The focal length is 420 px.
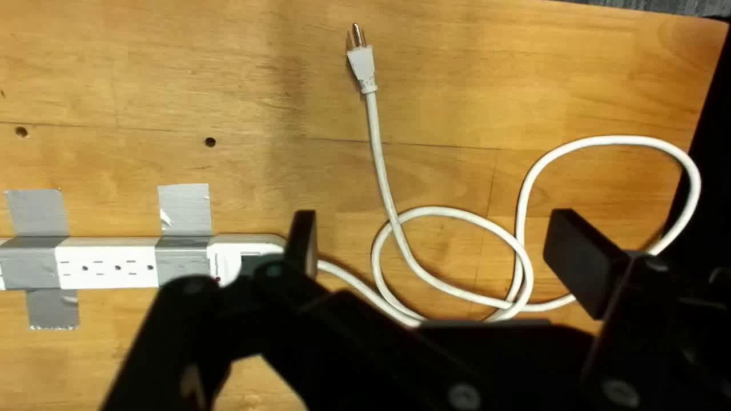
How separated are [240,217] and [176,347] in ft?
1.159

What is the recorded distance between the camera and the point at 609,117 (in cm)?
44.8

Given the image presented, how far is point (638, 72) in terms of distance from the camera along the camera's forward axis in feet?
1.434

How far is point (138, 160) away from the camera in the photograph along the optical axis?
396 mm

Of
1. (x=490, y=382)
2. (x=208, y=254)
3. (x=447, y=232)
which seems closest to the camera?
(x=490, y=382)

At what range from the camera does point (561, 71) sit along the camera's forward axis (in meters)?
0.424

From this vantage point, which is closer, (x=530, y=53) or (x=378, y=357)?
(x=378, y=357)

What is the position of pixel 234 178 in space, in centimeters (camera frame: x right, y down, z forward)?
(-13.1, -2.8, 41.3)

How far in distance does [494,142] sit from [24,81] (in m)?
0.438

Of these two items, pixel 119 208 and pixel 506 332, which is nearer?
pixel 506 332

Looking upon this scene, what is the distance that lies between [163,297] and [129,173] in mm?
351

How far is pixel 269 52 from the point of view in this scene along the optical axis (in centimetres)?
38.2

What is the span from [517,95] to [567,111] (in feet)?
0.200

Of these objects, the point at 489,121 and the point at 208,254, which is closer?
the point at 208,254

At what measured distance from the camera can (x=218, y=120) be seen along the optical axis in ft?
1.293

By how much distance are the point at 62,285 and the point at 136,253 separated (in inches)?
2.98

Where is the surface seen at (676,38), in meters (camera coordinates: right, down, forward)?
(0.318, -0.174, 0.432)

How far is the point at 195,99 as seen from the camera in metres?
0.386

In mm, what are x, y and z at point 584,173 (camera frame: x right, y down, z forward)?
(242, -37, 467)

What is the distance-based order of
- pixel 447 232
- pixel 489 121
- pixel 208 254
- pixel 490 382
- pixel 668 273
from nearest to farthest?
pixel 490 382, pixel 668 273, pixel 208 254, pixel 489 121, pixel 447 232

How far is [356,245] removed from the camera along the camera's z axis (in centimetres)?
45.2

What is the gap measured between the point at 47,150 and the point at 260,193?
19.3 centimetres

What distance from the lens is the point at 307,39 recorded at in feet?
1.255
